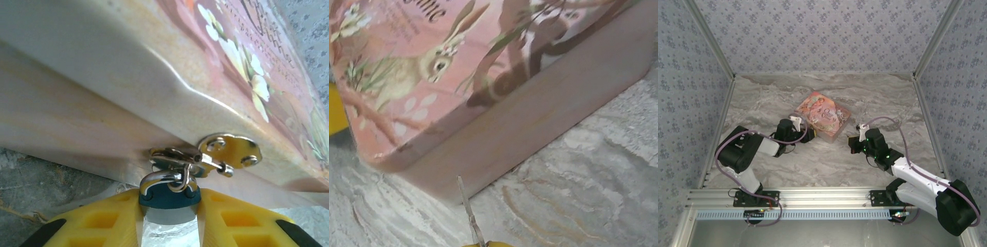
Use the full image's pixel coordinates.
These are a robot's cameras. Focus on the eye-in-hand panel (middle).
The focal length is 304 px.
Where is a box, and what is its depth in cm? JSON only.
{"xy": [464, 44], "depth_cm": 15.6}
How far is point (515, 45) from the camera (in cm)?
14.2
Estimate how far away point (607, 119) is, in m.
0.199
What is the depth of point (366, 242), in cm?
23.5
